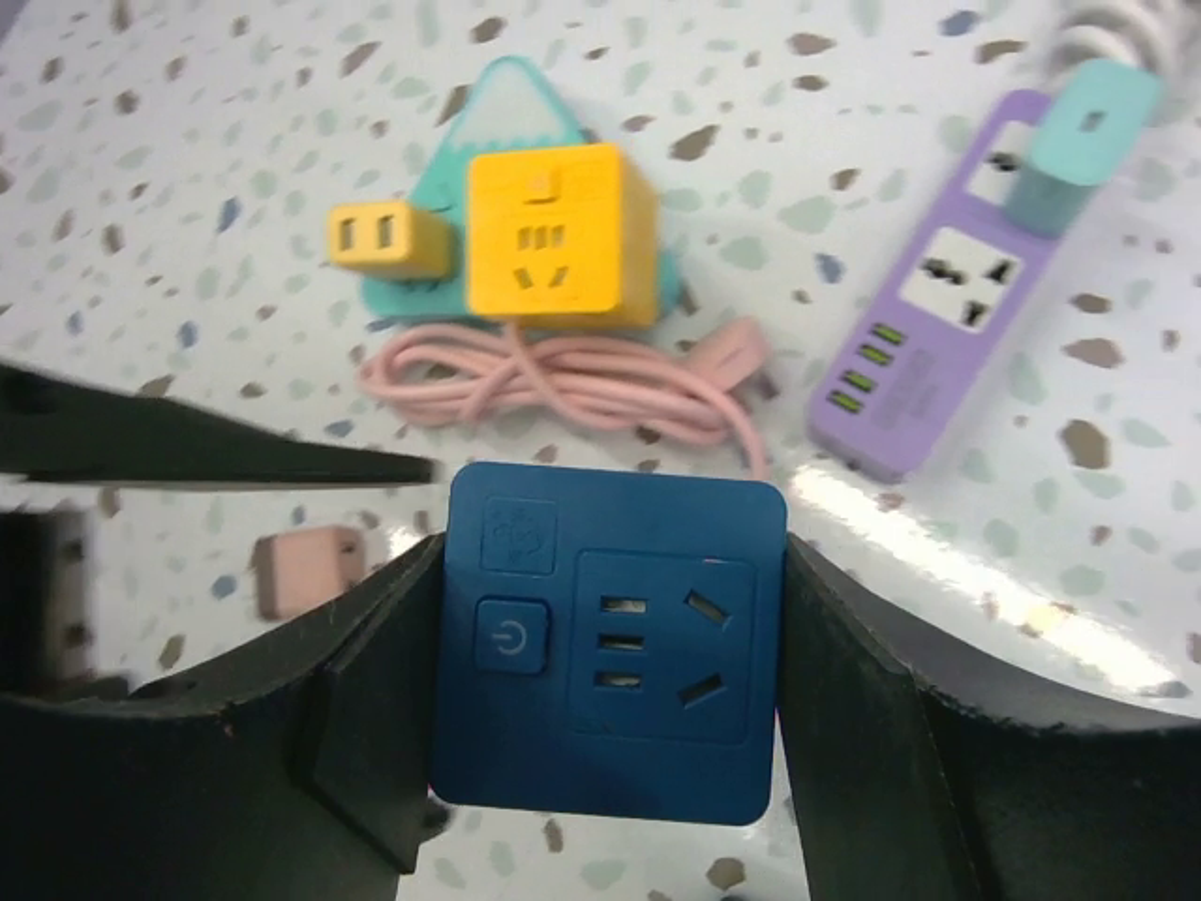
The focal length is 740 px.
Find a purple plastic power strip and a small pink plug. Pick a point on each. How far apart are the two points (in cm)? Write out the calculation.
Purple plastic power strip: pixel (911, 361), depth: about 28.4 cm
Small pink plug: pixel (736, 351), depth: about 29.6 cm
Difference in the image plane: about 6.6 cm
Depth difference = 29.6 - 28.4 = 1.2 cm
Total distance = sqrt(difference in the image plane^2 + depth difference^2) = sqrt(6.6^2 + 1.2^2) = 6.7 cm
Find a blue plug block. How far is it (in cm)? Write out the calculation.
Pixel: (607, 657)
Edges: (598, 813), (620, 474)
Size in the image = sqrt((620 - 598)^2 + (813 - 474)^2) = 340 px
Actual size: about 5.6 cm
Distance = focal length * actual size / size in the image = 740 * 5.6 / 340 = 12.2 cm
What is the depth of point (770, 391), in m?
0.327
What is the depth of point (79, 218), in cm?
45.3
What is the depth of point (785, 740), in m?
0.127
